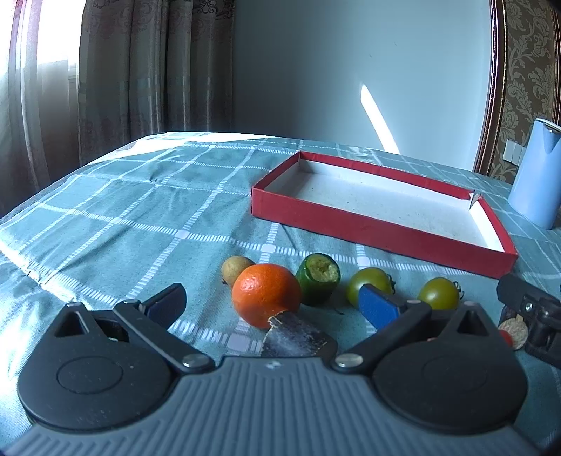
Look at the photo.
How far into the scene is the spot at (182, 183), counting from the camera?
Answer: ~0.361m.
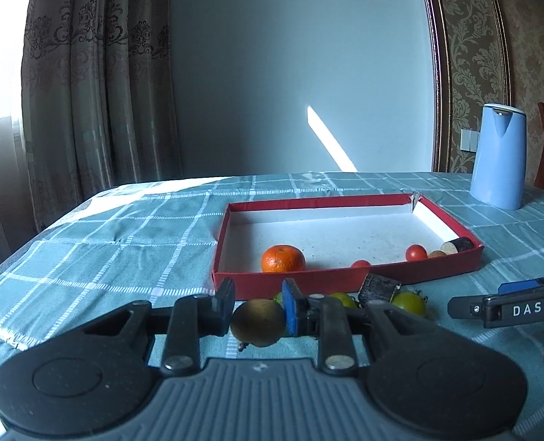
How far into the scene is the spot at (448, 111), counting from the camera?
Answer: ~0.886m.
